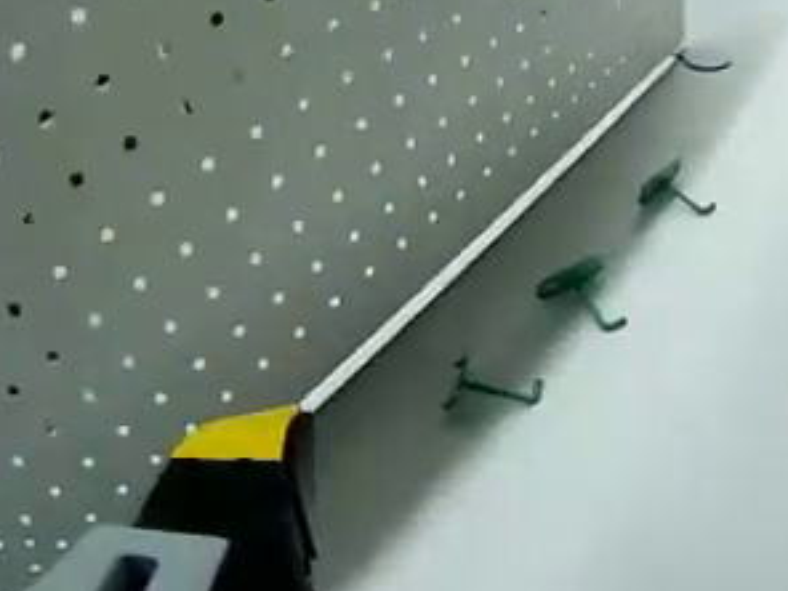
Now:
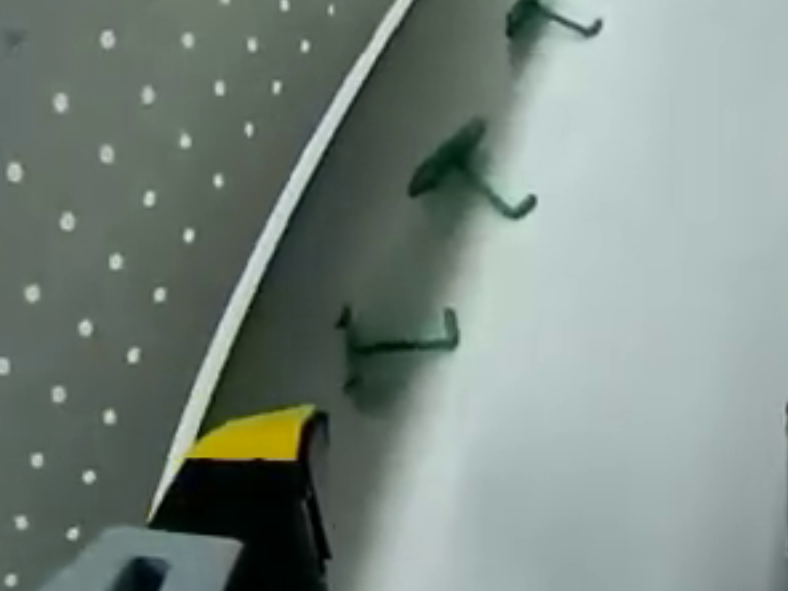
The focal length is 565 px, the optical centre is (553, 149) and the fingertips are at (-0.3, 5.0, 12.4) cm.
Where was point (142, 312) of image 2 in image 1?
[283, 338]
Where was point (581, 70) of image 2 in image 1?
[691, 239]
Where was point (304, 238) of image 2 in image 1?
[437, 314]
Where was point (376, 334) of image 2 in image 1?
[480, 379]
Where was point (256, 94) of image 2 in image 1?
[417, 217]
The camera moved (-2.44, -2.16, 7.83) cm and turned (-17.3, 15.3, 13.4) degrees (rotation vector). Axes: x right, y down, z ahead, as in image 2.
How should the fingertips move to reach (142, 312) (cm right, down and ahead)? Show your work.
Match in image 1: (283, 338)
Lens distortion: too large to triangulate
Depth ~ 15.6 cm
Right of the camera ~ -14.7 cm
Down from the camera ~ 5.8 cm
Offset = (right, down, depth) - fingertips = (-14.7, 5.8, 15.6) - (-0.3, 5.0, 12.4) = (-14.4, 0.8, 3.2) cm
Between the fingers? no
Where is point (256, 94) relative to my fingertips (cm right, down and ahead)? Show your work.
Match in image 1: (417, 217)
Lens distortion: too large to triangulate
Depth ~ 21.2 cm
Right of the camera ~ -12.4 cm
Down from the camera ~ -2.3 cm
Offset = (right, down, depth) - fingertips = (-12.4, -2.3, 21.2) - (-0.3, 5.0, 12.4) = (-12.1, -7.3, 8.8) cm
Between the fingers? no
